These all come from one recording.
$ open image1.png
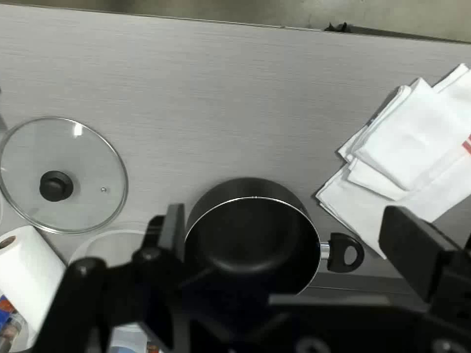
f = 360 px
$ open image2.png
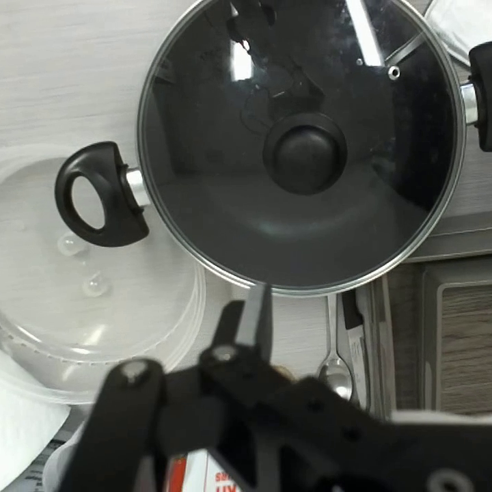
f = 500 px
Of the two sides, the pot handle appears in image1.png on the right.
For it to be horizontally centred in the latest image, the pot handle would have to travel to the right.
